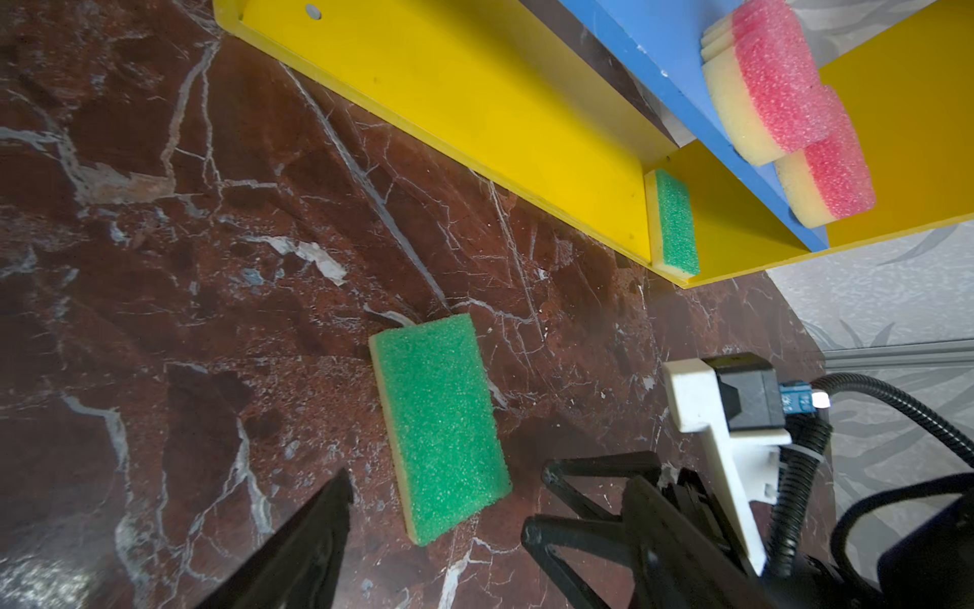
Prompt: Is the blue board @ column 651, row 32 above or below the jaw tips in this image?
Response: Above

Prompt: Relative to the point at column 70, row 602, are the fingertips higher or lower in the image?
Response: Higher

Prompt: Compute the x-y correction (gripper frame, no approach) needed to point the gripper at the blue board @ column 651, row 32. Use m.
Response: 0.099 metres right, 0.130 metres up

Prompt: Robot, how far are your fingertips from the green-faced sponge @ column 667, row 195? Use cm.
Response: Around 41.9 centimetres

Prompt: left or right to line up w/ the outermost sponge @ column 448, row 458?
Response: Left

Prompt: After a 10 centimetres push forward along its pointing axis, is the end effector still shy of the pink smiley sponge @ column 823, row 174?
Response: Yes

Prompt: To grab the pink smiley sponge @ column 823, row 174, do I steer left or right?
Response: Right

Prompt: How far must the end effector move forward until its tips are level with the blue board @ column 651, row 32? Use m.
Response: Around 0.178 metres

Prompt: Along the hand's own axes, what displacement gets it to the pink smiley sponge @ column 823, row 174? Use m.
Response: 0.262 metres right, 0.054 metres up, 0.208 metres forward

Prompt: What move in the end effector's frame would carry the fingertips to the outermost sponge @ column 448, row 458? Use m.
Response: 0.021 metres left, 0.090 metres down, 0.090 metres forward

